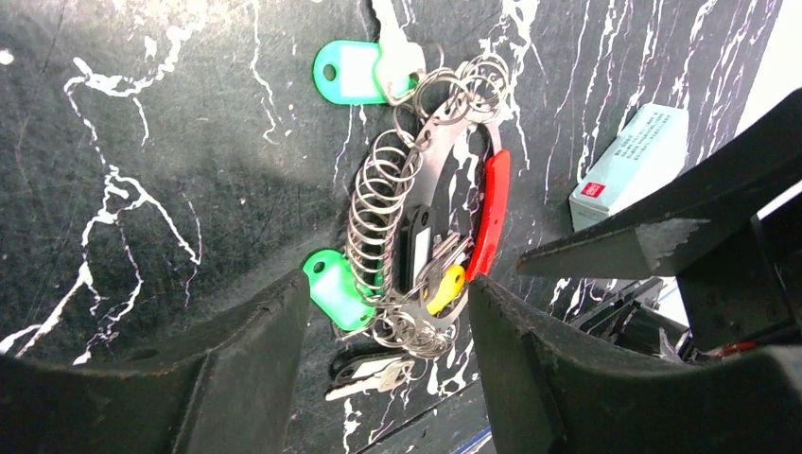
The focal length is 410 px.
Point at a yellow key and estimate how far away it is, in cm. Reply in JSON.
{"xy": [452, 283], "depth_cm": 23.4}
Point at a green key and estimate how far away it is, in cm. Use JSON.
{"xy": [326, 269], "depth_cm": 17.6}
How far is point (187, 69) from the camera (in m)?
0.122
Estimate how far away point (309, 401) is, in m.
0.200
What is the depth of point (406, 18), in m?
0.163
